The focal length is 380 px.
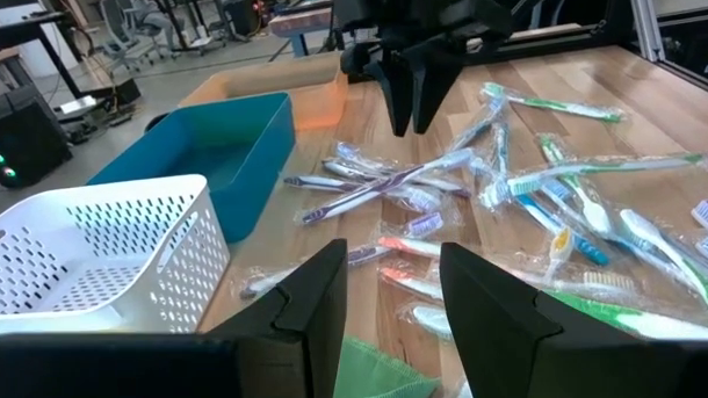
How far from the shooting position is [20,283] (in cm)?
33.6

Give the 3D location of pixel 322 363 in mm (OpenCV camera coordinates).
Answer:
(-6, 32, 73)

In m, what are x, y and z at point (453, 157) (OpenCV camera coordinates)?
(0.106, -0.045, 0.398)

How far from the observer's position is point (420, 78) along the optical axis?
0.340 meters

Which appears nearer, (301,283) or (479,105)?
(301,283)

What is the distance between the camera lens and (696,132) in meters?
0.390

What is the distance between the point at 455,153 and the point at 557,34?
48.3cm

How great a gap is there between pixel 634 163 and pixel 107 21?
5.579 metres

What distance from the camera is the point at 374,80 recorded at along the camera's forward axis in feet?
2.377

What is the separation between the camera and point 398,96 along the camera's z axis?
0.379 metres

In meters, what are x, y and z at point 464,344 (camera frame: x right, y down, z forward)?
(0.026, 0.034, 0.087)

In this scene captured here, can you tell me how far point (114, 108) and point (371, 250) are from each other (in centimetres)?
418.2

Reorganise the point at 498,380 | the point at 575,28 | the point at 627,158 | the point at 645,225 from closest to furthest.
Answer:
the point at 498,380, the point at 645,225, the point at 627,158, the point at 575,28

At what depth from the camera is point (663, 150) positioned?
377 millimetres

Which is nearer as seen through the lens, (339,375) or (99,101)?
(339,375)

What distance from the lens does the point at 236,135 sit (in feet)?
1.899

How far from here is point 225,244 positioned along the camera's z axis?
1.159 ft

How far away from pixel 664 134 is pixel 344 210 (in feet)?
1.185

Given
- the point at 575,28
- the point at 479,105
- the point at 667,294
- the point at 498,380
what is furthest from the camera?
the point at 575,28

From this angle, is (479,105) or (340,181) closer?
(340,181)

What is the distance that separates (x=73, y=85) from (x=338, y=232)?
429.4 cm

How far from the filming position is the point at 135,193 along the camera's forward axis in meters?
0.345
